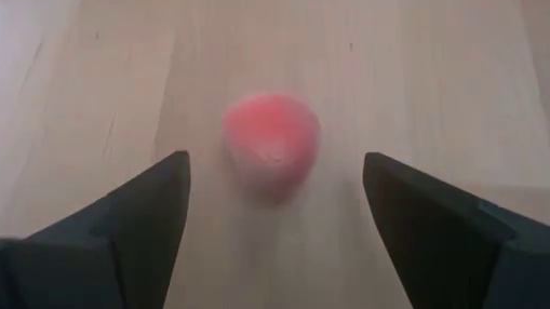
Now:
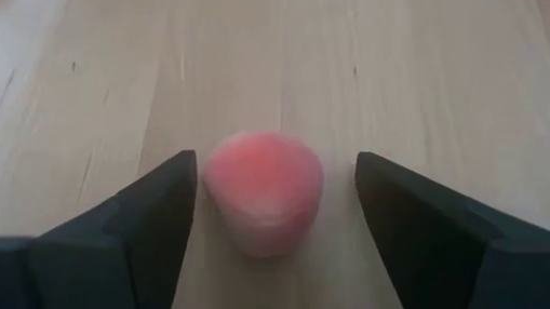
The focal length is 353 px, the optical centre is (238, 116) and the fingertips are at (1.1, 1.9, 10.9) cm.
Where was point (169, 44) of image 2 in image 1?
[182, 20]
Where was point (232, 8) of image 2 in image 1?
out of view
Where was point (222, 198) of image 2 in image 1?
[234, 146]
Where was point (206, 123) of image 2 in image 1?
[217, 91]
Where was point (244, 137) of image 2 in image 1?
[255, 97]
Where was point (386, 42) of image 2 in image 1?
[379, 23]
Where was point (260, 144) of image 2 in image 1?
[269, 103]
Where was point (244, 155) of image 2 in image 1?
[254, 113]
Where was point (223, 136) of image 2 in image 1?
[233, 99]
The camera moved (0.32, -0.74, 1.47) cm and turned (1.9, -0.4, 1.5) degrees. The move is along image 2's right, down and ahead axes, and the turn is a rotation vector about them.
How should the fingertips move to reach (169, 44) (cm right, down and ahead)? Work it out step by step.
In image 1: (182, 20)
Lens distortion: small
With the camera's turn undone = (182, 20) rotated by (-1.9, 0.4, -1.5) degrees = (183, 34)
Parallax in x = 183 - 169 = 14 px
Pixels from centre = 183 - 238 = -55 px
Depth = (focal length * move right - pixels from centre * move ahead) / parallax = (353 * 0.32 - (-55) * 1.47) / 14 = (112.96 - (-80.85)) / 14 = 193.81 / 14 = 13.8 cm
Right of the camera = (x - centre x) * depth / focal length = (169 - 238) * 13.8 / 353 = -2.7 cm
Down from the camera = (y - centre y) * depth / focal length = (44 - 116) * 13.8 / 353 = -2.8 cm
From the fingertips = (right, down, depth) - fingertips = (-2.7, -2.8, 13.8) - (1.1, 1.9, 10.9) = (-3.8, -4.7, 2.9) cm
If I closed now, would that point be between the fingertips? no
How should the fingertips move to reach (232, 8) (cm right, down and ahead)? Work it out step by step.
In image 1: out of view, so can't triangulate
Depth by eye ~ 14.3 cm
Right of the camera = (x - centre x) * depth / focal length = (232 - 238) * 14.3 / 353 = -0.2 cm
Down from the camera = (y - centre y) * depth / focal length = (8 - 116) * 14.3 / 353 = -4.4 cm
From the fingertips = (right, down, depth) - fingertips = (-0.2, -4.4, 14.3) - (1.1, 1.9, 10.9) = (-1.3, -6.3, 3.4) cm
If I closed now, would that point be between the fingertips? no
